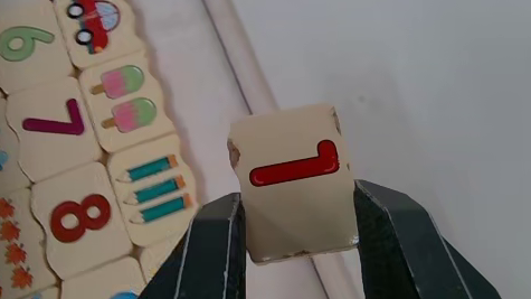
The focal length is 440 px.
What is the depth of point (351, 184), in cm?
9.5
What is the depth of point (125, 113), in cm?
16.0
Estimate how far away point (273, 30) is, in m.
0.17
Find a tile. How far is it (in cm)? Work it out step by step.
Pixel: (288, 155)
Edges: (281, 112), (307, 254)
Size in the image = sqrt((307 - 281)^2 + (254 - 112)^2) = 144 px
True size ≈ 3.3 cm
Depth = focal length * true size / size in the image = 440 * 3.3 / 144 = 10.1 cm
